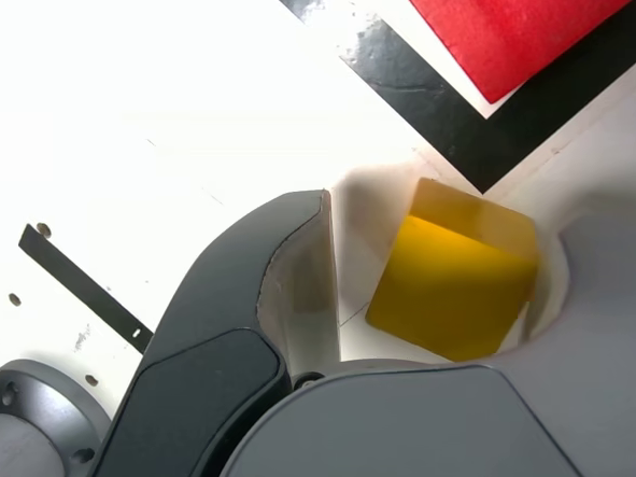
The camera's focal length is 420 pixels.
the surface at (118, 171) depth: 7.6 inches
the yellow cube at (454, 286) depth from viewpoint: 4.7 inches
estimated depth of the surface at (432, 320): 4.9 inches
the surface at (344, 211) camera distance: 6.5 inches
